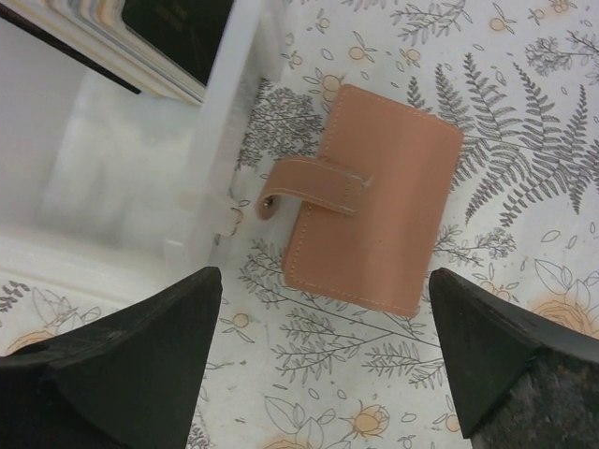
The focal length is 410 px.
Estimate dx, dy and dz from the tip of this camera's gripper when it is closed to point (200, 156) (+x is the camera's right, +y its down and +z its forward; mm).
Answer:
(-47, -46, 7)

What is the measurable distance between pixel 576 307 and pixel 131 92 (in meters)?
0.286

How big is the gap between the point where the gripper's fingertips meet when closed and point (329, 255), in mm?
48

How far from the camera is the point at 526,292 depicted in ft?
0.732

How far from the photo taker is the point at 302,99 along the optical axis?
23.7cm

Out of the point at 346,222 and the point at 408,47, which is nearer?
the point at 346,222

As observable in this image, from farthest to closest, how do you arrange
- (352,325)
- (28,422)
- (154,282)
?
(352,325), (154,282), (28,422)

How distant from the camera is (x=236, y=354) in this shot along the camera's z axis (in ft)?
0.741

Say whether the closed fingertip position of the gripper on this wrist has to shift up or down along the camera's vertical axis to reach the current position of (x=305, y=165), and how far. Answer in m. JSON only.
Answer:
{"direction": "up", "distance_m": 0.048}

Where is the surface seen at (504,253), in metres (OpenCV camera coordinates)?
(0.118, 0.016, 0.226)

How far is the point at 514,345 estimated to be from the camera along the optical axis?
8.0cm

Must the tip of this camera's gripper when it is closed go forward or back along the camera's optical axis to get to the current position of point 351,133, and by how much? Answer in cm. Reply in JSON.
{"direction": "forward", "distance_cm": 4.9}

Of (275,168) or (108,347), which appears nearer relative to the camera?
(108,347)

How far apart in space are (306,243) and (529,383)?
13.1 centimetres

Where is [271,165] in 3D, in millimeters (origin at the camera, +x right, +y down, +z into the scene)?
(-15, -34, 234)

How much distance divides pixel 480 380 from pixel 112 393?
8.3 cm

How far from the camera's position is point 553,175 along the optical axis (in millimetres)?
229

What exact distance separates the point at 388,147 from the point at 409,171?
0.016m

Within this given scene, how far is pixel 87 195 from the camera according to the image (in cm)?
23.6

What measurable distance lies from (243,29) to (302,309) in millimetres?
143

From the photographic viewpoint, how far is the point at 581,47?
0.235 metres

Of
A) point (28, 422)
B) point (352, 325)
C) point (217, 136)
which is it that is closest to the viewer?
point (28, 422)

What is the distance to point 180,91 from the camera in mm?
215

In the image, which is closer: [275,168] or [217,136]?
[217,136]

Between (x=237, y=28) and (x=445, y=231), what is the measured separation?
0.495 feet

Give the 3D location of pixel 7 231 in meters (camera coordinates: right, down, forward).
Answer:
(-0.140, 0.003, 0.202)

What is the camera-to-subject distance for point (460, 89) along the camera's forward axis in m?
0.235
